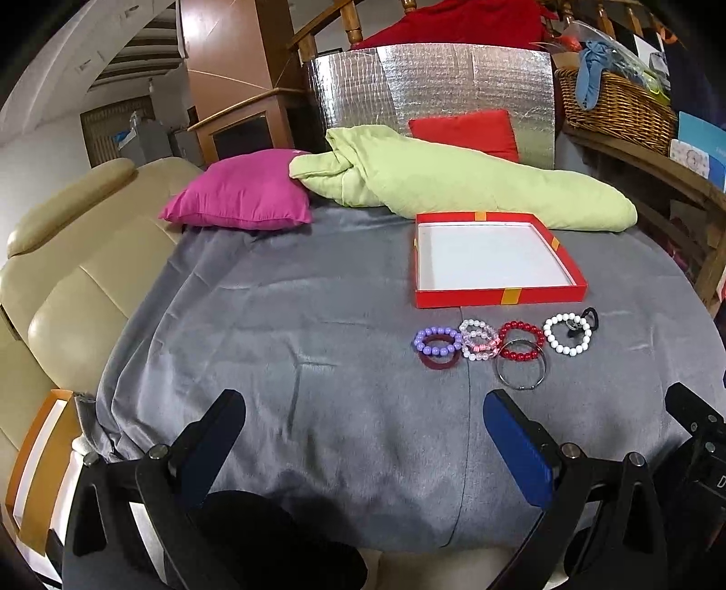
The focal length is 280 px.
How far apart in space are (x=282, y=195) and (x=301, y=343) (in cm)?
41.0

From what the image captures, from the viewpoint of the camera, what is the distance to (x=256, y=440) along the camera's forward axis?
10.69 inches

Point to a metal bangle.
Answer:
[521,369]

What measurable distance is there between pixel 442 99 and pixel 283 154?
0.681m

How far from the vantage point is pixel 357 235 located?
0.603m

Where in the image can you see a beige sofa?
(69, 272)

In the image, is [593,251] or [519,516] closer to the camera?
[519,516]

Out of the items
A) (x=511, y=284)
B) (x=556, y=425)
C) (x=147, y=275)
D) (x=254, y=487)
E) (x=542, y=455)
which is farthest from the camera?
(x=147, y=275)

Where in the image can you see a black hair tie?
(594,316)

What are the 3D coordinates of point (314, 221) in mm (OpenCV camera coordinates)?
(-123, -229, 673)

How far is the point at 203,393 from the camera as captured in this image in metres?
0.329

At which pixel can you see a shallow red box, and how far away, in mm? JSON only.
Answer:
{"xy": [498, 297], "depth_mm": 346}

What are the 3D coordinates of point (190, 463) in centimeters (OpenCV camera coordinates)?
(-5.0, 4.4, 6.1)

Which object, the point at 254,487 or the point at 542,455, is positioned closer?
the point at 542,455

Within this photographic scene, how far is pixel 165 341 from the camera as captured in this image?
1.389 ft

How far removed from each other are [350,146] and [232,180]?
302mm

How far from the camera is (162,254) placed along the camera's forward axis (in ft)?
1.841

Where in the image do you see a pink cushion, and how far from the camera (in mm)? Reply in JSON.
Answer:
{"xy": [240, 195], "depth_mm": 587}

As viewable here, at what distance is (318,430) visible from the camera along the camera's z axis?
0.895 ft

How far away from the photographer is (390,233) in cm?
58.2

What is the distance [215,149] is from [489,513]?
1.343 m

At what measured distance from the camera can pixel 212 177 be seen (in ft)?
1.874

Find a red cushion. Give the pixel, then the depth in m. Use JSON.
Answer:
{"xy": [468, 132], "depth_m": 0.844}
